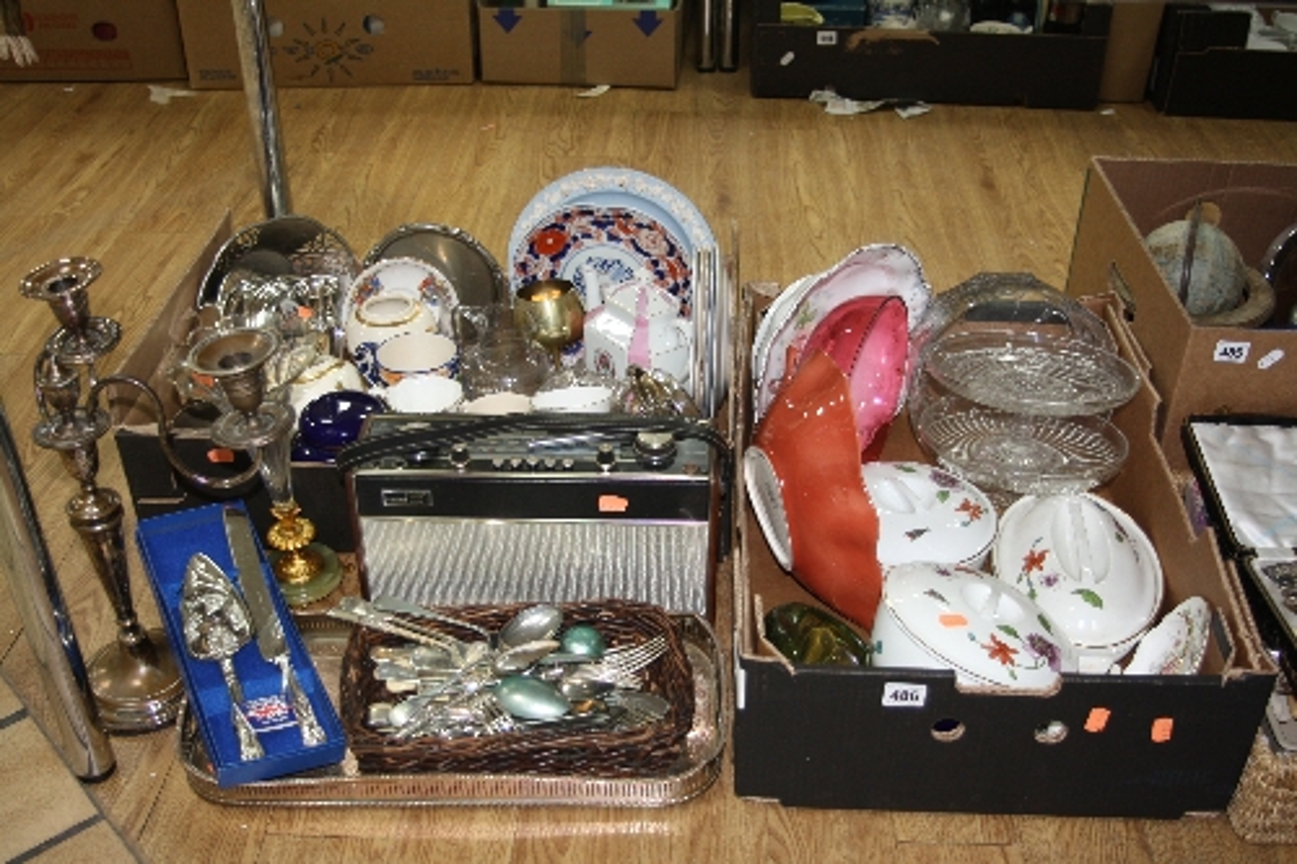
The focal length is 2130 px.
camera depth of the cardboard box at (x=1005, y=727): 1.55 m
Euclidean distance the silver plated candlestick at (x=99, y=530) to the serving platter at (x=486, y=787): 0.36 m
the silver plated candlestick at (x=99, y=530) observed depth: 1.64 m
